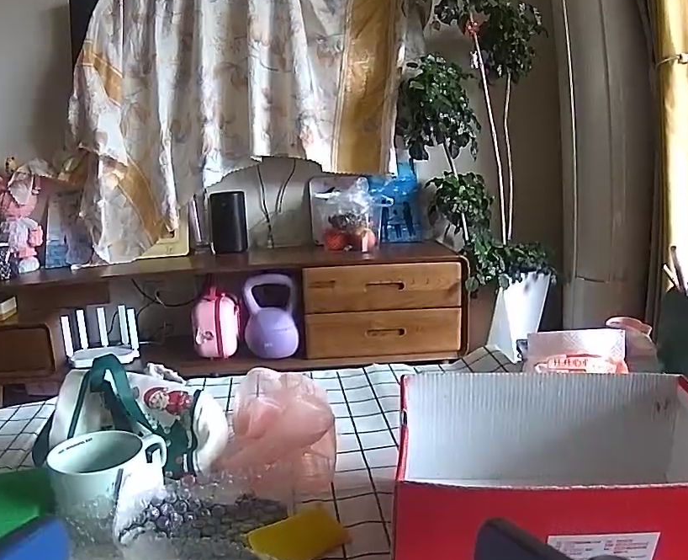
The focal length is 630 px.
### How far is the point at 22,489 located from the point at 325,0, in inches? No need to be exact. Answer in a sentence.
The vector from the point at 22,489 to the point at 325,0 has a length of 76 inches.

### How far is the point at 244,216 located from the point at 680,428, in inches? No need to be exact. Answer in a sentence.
The vector from the point at 244,216 to the point at 680,428 has a length of 71 inches.

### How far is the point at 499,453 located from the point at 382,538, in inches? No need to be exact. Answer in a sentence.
The vector from the point at 499,453 to the point at 382,538 has a length of 6 inches.

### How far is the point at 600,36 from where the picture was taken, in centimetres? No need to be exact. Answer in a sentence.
The camera sees the point at 600,36 at a depth of 178 centimetres.

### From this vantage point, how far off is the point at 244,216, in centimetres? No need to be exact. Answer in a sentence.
Relative to the camera, the point at 244,216 sits at a depth of 215 centimetres.

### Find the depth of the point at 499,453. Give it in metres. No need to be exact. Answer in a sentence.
Measured from the camera, the point at 499,453 is 0.56 metres away.

